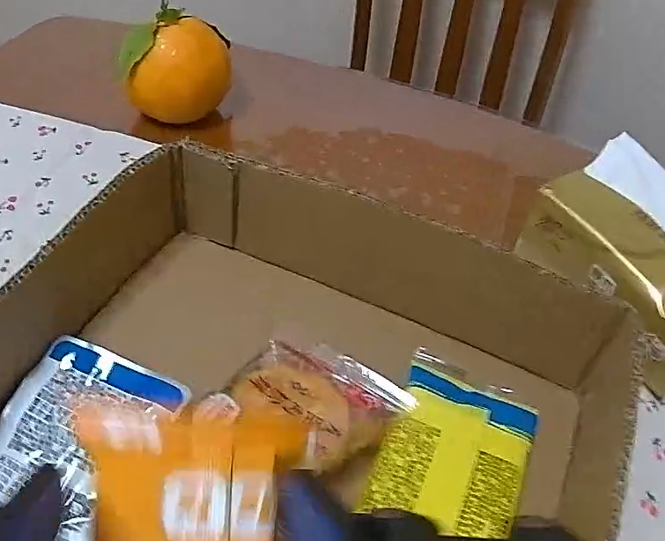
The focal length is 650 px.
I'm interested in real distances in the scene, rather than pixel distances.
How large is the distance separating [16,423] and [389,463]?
0.160 m

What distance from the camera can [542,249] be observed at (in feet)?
1.245

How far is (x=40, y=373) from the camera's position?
0.269m

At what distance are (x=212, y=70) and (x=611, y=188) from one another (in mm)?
279

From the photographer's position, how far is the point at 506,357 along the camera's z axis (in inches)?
13.01

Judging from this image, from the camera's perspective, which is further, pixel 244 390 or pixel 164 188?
pixel 164 188

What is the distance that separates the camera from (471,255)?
1.006ft

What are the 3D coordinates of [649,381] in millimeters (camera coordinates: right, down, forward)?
(184, 57, 340)

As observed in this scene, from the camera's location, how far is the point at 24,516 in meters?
0.093

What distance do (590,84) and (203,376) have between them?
3.408ft

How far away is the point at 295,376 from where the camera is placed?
0.277 meters

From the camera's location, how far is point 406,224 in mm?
311

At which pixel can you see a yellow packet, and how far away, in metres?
(461, 476), 0.258 metres

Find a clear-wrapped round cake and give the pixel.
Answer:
[303, 401]

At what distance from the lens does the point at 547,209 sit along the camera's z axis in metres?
0.371

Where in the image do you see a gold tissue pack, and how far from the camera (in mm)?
[642, 273], 329 mm

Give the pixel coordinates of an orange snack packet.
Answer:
(202, 520)

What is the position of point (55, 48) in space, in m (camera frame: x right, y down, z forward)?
(-0.249, -0.215, 0.555)

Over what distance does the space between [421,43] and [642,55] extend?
15.96 inches

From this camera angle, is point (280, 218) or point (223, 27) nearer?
point (280, 218)
